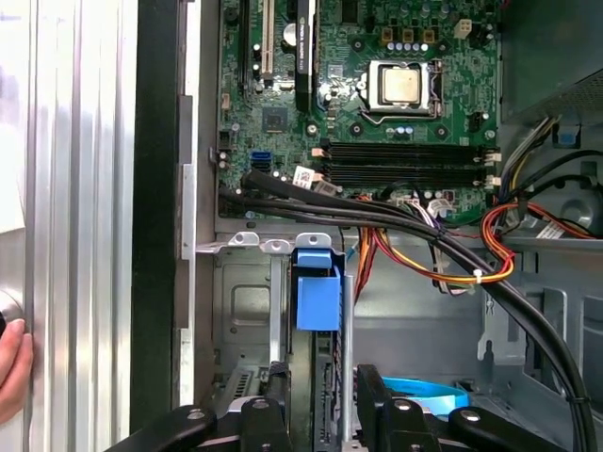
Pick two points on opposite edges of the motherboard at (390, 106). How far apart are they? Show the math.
True size ≈ 24.4 cm
Opposite edges: (219, 100), (496, 111)
Size in the image = √((496 - 219)² + (111 - 100)²) = 277 px
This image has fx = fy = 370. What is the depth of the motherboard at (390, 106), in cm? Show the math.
Depth = focal length · true size / size in the image = 370 · 24.4 / 277 = 32.6 cm
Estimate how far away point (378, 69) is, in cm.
32.0
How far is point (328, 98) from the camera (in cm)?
31.7
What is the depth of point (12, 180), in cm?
33.3
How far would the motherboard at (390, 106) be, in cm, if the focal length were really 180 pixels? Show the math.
Depth = focal length · true size / size in the image = 180 · 24.4 / 277 = 15.9 cm
